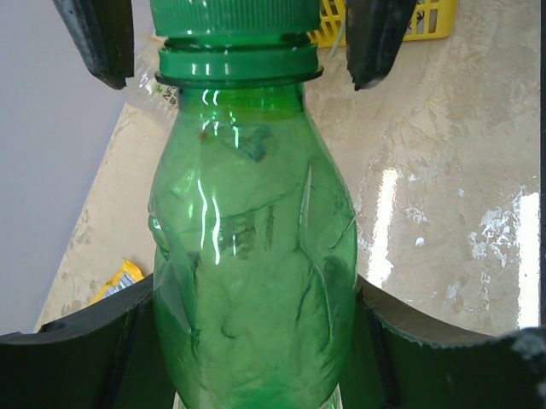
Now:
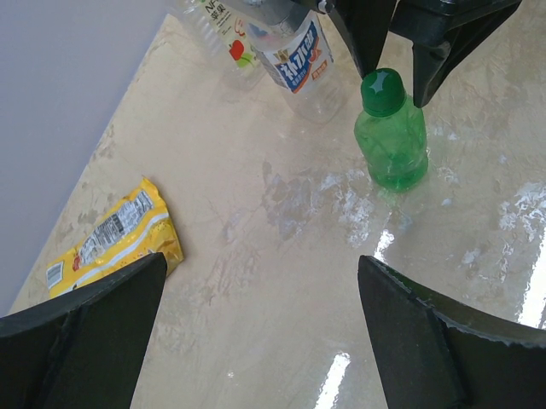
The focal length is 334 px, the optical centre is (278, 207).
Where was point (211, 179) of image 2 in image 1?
hidden
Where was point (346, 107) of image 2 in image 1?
hidden
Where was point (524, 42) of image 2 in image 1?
[455, 84]
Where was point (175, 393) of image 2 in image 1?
out of view
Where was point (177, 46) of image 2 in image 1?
[141, 125]
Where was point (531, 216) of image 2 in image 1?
[499, 243]
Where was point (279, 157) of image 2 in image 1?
hidden
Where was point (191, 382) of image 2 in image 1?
out of view
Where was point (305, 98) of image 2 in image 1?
hidden
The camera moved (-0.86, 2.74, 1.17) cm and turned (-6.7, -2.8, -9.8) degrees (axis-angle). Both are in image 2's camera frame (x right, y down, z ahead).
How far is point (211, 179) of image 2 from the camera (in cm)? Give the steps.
In image 1: hidden, so can't triangulate
Depth by eye: about 48.3 cm
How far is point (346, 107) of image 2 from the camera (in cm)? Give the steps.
In image 1: hidden, so can't triangulate
Depth by eye: about 43.1 cm
